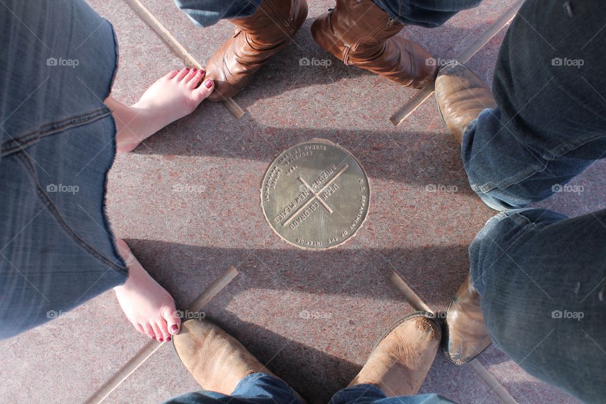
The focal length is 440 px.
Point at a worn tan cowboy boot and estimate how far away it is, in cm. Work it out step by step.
Position in the image: (214, 356)
Edge pixels: (179, 333), (274, 375)
Span in pixels = √((274 - 179)² + (375 - 333)²) = 104 px
Physical span ≈ 17.7 cm
Depth = focal length × physical span / span in pixels = 440 × 17.7 / 104 = 74.9 cm
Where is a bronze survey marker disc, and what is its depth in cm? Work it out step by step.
Position in the image: (315, 194)
Edge pixels: (303, 247), (326, 140)
Span in pixels = √((326 - 303)² + (247 - 140)²) = 109 px
Physical span ≈ 19.6 cm
Depth = focal length × physical span / span in pixels = 440 × 19.6 / 109 = 79.1 cm
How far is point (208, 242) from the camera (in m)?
0.79
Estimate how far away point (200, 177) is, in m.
0.80
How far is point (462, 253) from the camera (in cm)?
78.0
